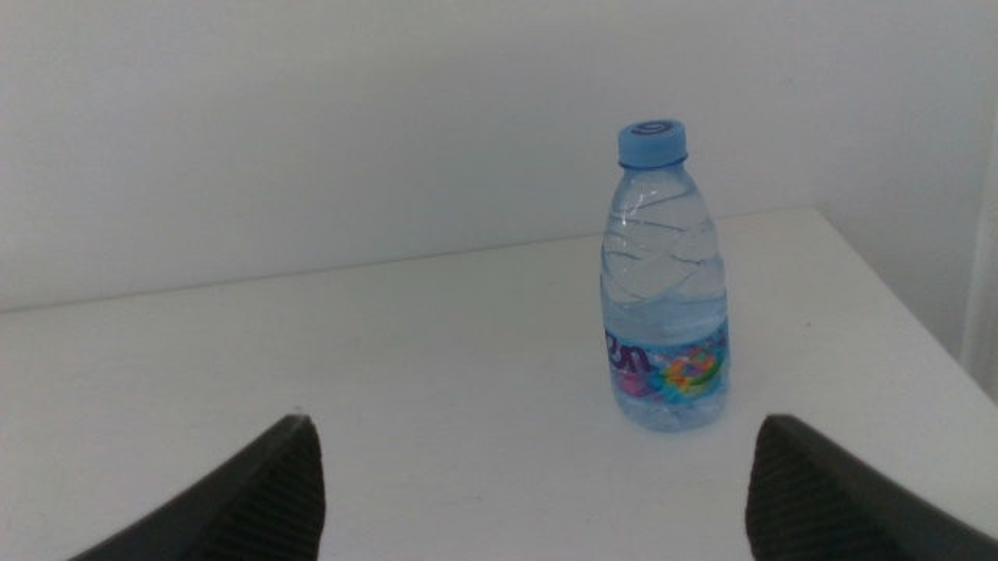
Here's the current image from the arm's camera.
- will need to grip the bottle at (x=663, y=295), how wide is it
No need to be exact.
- About 6cm
